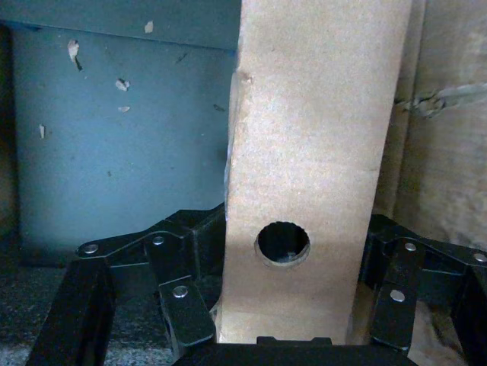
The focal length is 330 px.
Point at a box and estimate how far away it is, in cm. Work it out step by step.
Position in the image: (306, 175)
Edges: (228, 161), (377, 178)
Size in the image = sqrt((377 - 228)**2 + (178 - 161)**2) = 150 px
Physical size ~ 5.3 cm
Depth = focal length * physical size / size in the image = 330 * 5.3 / 150 = 11.7 cm
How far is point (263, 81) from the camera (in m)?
0.113
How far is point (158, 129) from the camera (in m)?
0.263
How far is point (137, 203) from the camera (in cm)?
27.5
